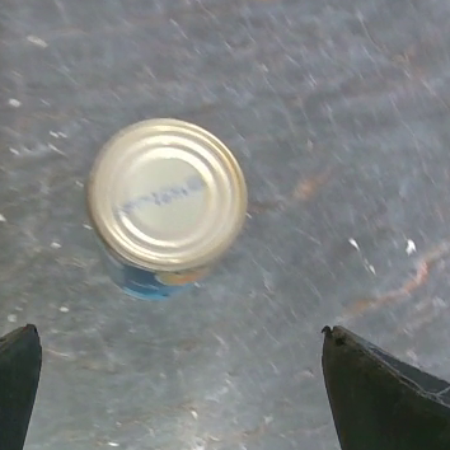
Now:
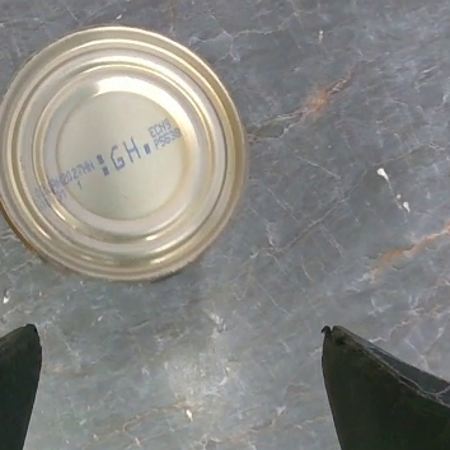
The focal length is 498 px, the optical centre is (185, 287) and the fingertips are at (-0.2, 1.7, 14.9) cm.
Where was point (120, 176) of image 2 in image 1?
[164, 207]
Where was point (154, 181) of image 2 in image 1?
[185, 213]
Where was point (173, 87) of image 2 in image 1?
[204, 158]
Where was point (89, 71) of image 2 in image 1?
[154, 144]
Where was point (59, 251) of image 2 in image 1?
[122, 248]
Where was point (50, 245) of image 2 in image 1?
[117, 244]
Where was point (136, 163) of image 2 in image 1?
[176, 201]
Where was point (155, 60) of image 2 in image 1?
[195, 141]
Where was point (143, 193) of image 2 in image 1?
[177, 220]
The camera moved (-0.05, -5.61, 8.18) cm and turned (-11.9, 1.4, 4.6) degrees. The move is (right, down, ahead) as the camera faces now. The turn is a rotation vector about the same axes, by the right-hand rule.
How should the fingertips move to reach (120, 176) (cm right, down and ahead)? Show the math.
Same point in image 1: (164, 207)
Lens distortion: small
Without the rotation = (164, 207) rotated by (11.9, -1.4, -4.6) degrees = (139, 98)
Shift in y = 98 - 176 = -78 px
Pixels from centre = 98 - 287 = -189 px
Depth = (focal length × move down - pixels from centre × move ahead) / shift = (498 × (-5.61) - (-189) × 8.18) / (-78) = (-2793.78 - (-1546.02)) / (-78) = -1247.76 / (-78) = 16.0 cm
Right of the camera = (x - centre x) × depth / focal length = (120 - 185) × 16.0 / 498 = -2.1 cm
Down from the camera = (y - centre y) × depth / focal length = (176 - 287) × 16.0 / 498 = -3.6 cm
Offset = (right, down, depth) - fingertips = (-2.1, -3.6, 16.0) - (-0.2, 1.7, 14.9) = (-1.9, -5.3, 1.1) cm
Is that point where the fingertips would close? no
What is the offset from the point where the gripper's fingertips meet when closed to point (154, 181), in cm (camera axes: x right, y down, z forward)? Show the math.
Same point in image 1: (185, 213)
Lens distortion: small
Without the rotation = (185, 213) rotated by (11.9, -1.4, -4.6) degrees = (162, 103)
Shift in y = 103 - 181 = -78 px
Pixels from centre = 103 - 287 = -184 px
Depth = (focal length × move down - pixels from centre × move ahead) / shift = (498 × (-5.61) - (-184) × 8.18) / (-78) = (-2793.78 - (-1505.12)) / (-78) = -1288.66 / (-78) = 16.5 cm
Right of the camera = (x - centre x) × depth / focal length = (154 - 185) × 16.5 / 498 = -1.0 cm
Down from the camera = (y - centre y) × depth / focal length = (181 - 287) × 16.5 / 498 = -3.5 cm
Offset = (right, down, depth) - fingertips = (-1.0, -3.5, 16.5) - (-0.2, 1.7, 14.9) = (-0.8, -5.2, 1.6) cm
Is that point where the fingertips would close? no
